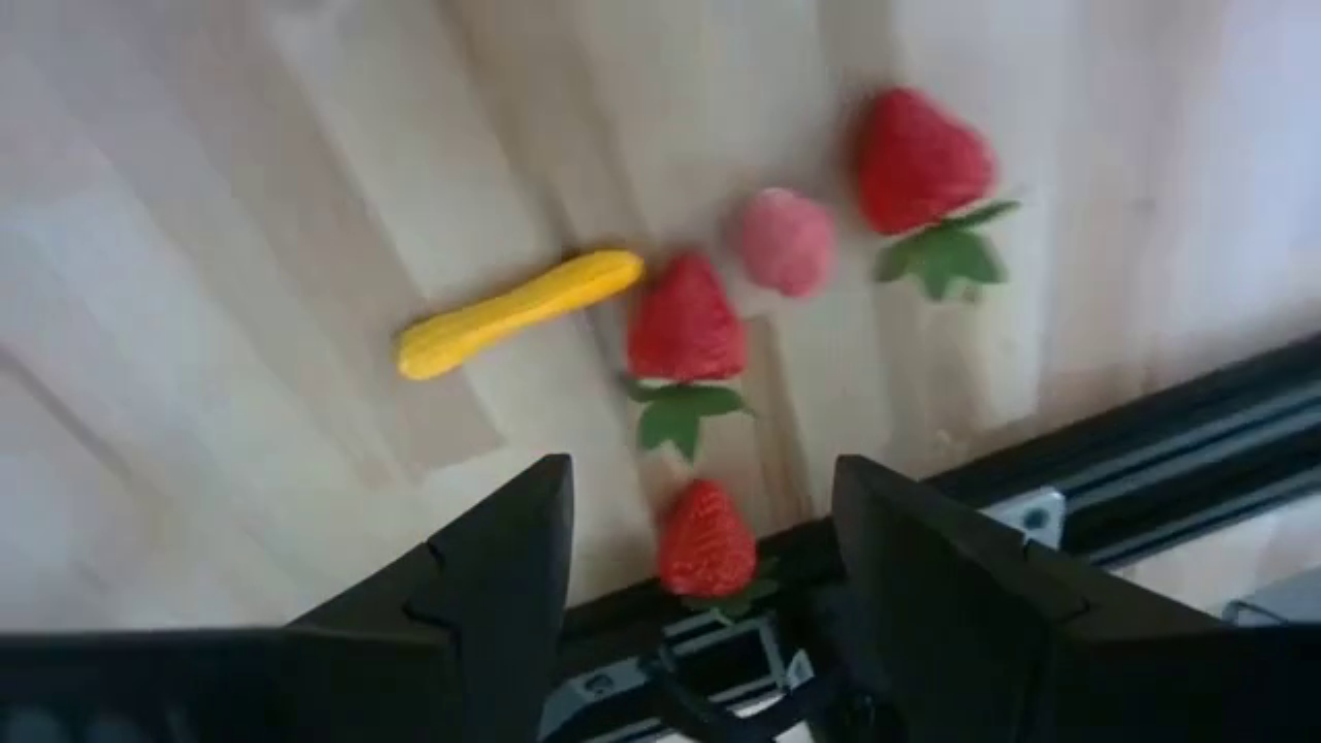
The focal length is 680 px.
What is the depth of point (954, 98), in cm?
17.2
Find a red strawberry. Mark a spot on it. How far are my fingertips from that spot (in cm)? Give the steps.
Where the fingertips would meet: at (724, 485), depth: about 10.9 cm
Red strawberry: at (686, 331), depth: about 16.7 cm
Forward = object depth - fingertip depth = 16.7 - 10.9 = 5.8 cm
Right of the fingertips: about -0.4 cm
Down from the fingertips: about -2.8 cm
Distance = sqrt(forward^2 + right^2 + down^2) = sqrt(5.8^2 + (-0.4)^2 + (-2.8)^2) = 6.5 cm
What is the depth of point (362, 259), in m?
0.16
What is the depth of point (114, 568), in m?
0.20
